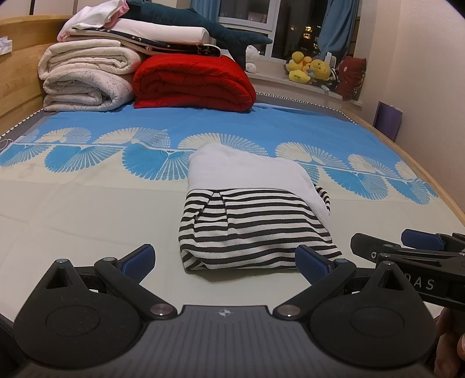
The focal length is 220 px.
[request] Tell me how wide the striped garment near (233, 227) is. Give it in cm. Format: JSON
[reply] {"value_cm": 12.8}
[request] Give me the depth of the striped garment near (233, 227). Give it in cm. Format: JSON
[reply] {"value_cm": 29.9}
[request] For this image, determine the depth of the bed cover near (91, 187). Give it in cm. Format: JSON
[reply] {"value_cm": 42.3}
